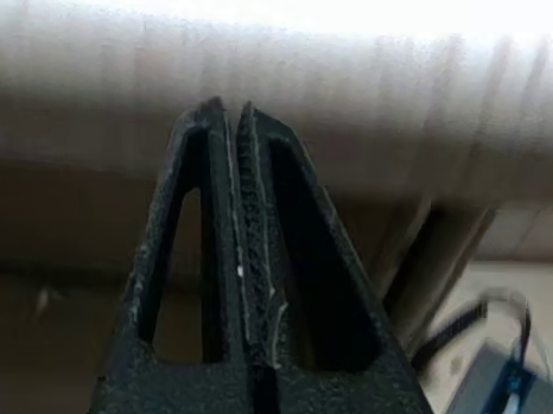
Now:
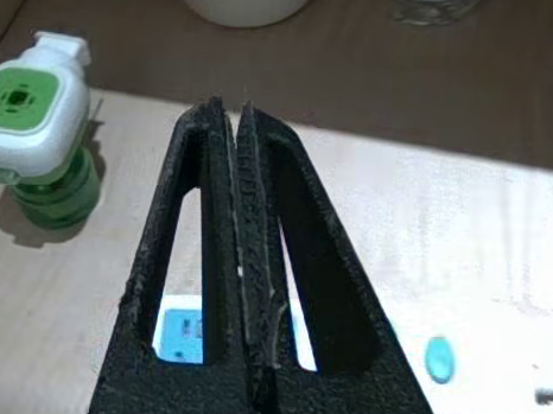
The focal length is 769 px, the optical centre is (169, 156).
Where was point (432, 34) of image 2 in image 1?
out of view
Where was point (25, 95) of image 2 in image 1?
out of view
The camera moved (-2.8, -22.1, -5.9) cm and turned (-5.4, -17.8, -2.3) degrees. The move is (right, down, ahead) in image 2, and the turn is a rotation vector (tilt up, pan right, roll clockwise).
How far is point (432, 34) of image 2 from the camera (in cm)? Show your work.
In image 1: out of view, so can't triangulate
Depth by eye ≈ 44.1 cm
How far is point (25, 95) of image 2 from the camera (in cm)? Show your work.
In image 1: out of view, so can't triangulate
Depth by eye ≈ 34.1 cm
